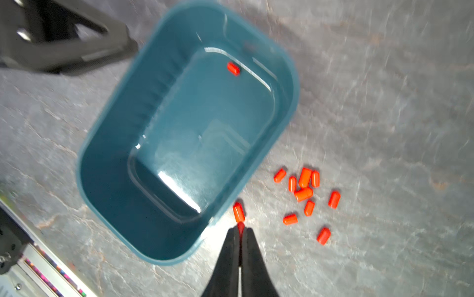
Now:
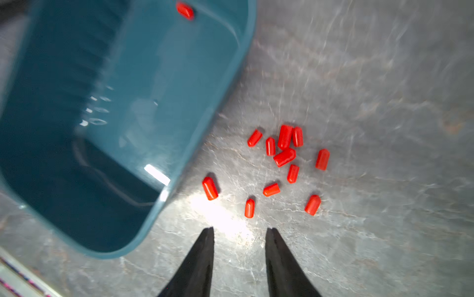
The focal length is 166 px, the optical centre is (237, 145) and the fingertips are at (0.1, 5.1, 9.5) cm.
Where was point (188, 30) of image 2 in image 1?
[233, 84]
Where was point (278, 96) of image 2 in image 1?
[301, 143]
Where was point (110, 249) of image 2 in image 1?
[163, 259]
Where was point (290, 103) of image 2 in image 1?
[310, 150]
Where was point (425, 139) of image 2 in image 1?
[418, 192]
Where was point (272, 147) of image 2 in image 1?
[294, 185]
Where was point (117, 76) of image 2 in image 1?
[170, 111]
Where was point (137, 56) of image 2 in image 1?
[190, 98]
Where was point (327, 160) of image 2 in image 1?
[338, 200]
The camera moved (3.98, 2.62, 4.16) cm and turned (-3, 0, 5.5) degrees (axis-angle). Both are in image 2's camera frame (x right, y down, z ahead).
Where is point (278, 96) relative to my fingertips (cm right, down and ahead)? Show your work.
In image 1: (301, 143)
Lens distortion: small, but non-square pixels can throw off triangulation
Depth ≈ 17.5 cm
Right of the camera ≈ 4.3 cm
Down from the camera ≈ -4.8 cm
From the fingertips = (right, down, depth) - fingertips = (4.3, -4.8, 17.5) - (0.1, 5.1, 9.5) = (4.2, -9.9, 8.0) cm
Between the fingers? no
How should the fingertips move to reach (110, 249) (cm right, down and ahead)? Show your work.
In image 1: (163, 259)
Lens distortion: small
Corrected for the turn = (163, 259) rotated by (3, 0, -5.5) degrees = (176, 253)
Shift in x = 176 - 110 = 66 px
Pixels from centre = 176 - 237 = -61 px
Depth = (focal length × move right - pixels from centre × move ahead) / shift = (166 × 3.98 - (-61) × 4.16) / 66 = (660.68 - (-253.76)) / 66 = 914.44 / 66 = 13.9 cm
Right of the camera ≈ -10.7 cm
Down from the camera ≈ 8.1 cm
From the fingertips = (right, down, depth) - fingertips = (-10.7, 8.1, 13.9) - (0.1, 5.1, 9.5) = (-10.8, 3.0, 4.4) cm
Between the fingers? no
